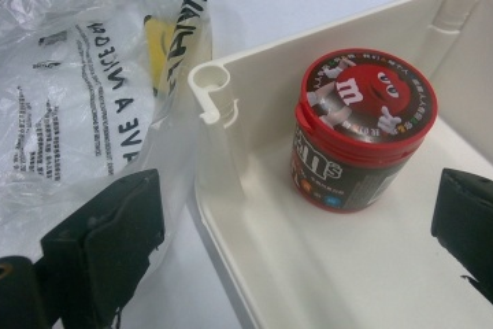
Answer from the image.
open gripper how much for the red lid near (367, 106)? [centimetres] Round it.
About 6 cm.
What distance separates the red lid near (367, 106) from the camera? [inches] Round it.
About 5 in.
